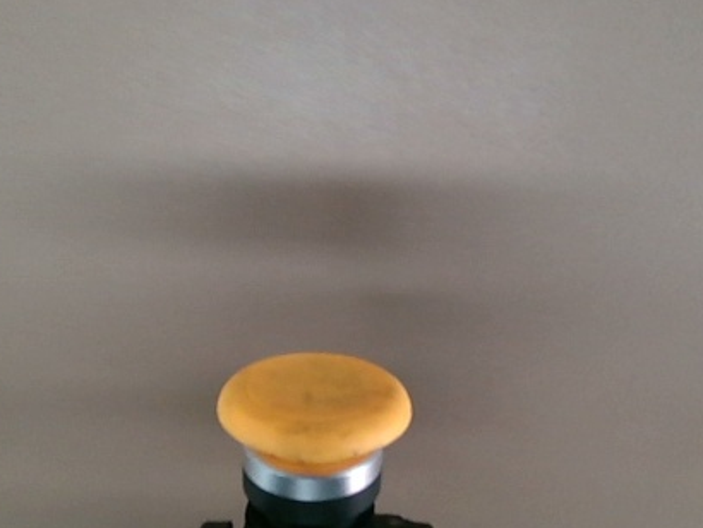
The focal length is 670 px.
The surface at [66, 456] — depth, in inches? Digits only.
Answer: 12.7
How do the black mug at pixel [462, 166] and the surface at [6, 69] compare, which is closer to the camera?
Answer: No black mug visible
Find an orange cap. Give the pixel, then the depth in inches.
Answer: [314, 405], 5.6 in
